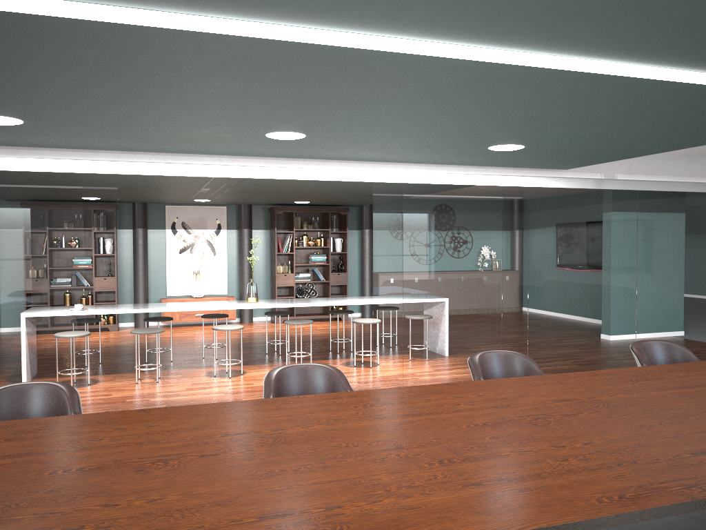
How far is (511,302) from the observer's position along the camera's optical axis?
566 centimetres

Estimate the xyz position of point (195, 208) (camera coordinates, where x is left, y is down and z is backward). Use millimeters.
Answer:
(2667, -963, -10353)

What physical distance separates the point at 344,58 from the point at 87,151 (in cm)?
285

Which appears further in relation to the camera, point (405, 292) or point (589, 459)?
point (405, 292)

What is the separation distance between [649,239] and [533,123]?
336cm

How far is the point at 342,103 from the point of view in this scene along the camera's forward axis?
294 cm

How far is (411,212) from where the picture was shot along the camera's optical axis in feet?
17.4

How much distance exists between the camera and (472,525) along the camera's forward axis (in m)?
1.41

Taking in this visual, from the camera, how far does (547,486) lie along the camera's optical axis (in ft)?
5.37

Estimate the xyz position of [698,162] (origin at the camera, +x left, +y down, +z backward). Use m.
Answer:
(-3.50, -1.04, -6.20)

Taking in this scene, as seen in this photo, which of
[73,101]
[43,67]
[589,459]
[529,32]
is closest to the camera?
[589,459]

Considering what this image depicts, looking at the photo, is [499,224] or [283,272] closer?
[499,224]

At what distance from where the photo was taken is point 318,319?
1091 cm

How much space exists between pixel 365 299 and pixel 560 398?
15.6ft

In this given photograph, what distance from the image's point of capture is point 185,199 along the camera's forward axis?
933cm

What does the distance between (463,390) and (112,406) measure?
9.85 ft

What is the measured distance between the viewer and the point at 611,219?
5.99 metres

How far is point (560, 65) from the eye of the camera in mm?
2273

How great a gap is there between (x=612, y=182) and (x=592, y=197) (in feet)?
0.87

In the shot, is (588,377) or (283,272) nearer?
(588,377)

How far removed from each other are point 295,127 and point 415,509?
2525mm

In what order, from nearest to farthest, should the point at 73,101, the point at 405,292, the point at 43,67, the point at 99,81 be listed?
1. the point at 43,67
2. the point at 99,81
3. the point at 73,101
4. the point at 405,292

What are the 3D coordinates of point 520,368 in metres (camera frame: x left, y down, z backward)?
(-0.91, 0.56, -3.35)
